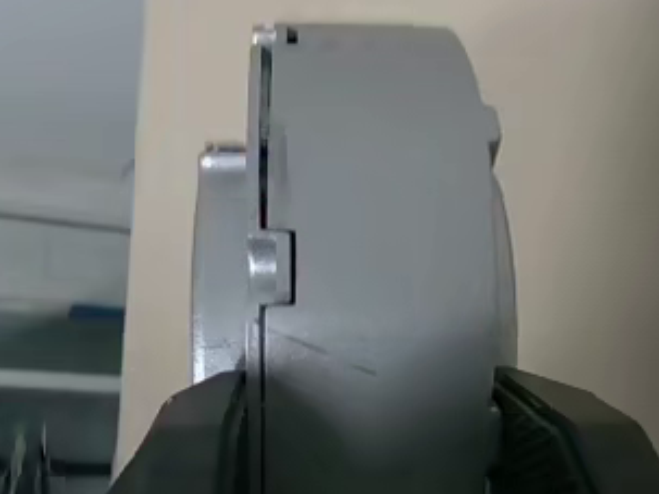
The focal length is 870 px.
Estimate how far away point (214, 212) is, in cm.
10.4
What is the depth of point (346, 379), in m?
0.086
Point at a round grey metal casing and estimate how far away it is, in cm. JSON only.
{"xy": [353, 281], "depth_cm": 8.7}
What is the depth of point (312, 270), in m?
0.087
